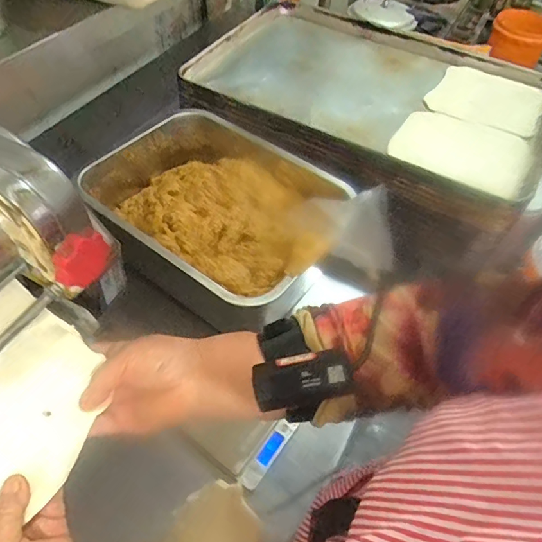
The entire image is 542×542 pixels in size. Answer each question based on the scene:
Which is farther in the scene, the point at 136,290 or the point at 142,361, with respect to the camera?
the point at 136,290

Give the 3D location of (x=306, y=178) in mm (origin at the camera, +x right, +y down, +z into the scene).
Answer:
(53, -138, 666)

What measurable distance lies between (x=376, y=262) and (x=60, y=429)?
369 millimetres

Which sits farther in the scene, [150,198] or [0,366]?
[150,198]

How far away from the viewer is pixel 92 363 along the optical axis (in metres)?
0.372

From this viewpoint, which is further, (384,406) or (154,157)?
(154,157)

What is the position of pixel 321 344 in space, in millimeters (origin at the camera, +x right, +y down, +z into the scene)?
(38, 55, 335)

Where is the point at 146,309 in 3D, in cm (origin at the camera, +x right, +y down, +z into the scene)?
(-19.6, 6.1, 70.8)

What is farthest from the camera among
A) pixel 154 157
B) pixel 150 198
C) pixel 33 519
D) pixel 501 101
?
pixel 501 101

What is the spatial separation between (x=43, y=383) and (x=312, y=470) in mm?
338

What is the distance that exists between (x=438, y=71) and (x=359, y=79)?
0.190 m

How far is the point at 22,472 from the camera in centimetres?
32.9

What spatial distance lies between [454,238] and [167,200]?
44.8cm

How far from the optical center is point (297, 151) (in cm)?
74.2

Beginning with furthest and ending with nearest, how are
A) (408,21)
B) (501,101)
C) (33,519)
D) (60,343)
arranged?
1. (408,21)
2. (501,101)
3. (60,343)
4. (33,519)

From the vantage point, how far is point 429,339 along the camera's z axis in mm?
338

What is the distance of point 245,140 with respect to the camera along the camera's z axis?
0.712m

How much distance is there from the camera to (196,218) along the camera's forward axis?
0.631 m

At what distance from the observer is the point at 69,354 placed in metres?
0.371

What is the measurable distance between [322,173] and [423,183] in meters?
0.152

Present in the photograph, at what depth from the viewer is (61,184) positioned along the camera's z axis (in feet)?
1.086

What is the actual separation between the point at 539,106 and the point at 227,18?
0.960m

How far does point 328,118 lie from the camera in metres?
0.747
